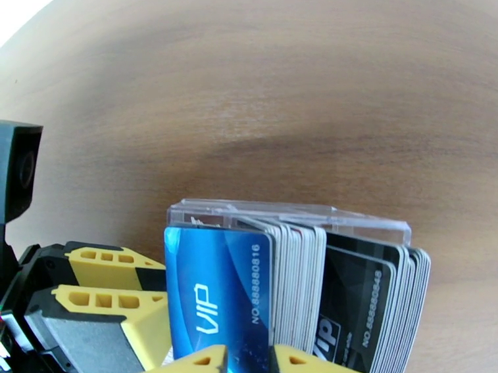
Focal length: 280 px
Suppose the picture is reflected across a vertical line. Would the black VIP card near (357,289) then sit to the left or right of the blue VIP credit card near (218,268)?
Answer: Left
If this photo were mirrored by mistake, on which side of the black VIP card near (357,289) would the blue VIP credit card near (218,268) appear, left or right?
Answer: Right
